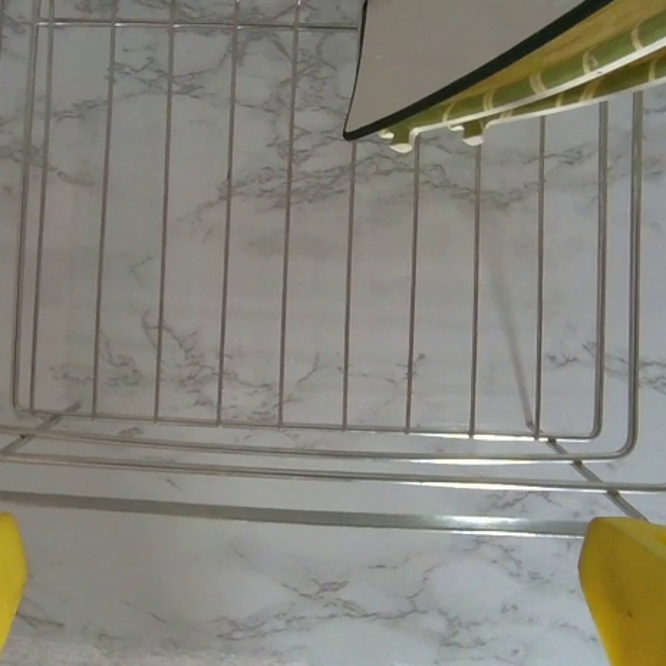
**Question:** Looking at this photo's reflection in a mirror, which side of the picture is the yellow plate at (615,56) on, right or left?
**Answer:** left

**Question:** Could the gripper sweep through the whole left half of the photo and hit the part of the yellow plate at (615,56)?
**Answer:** no

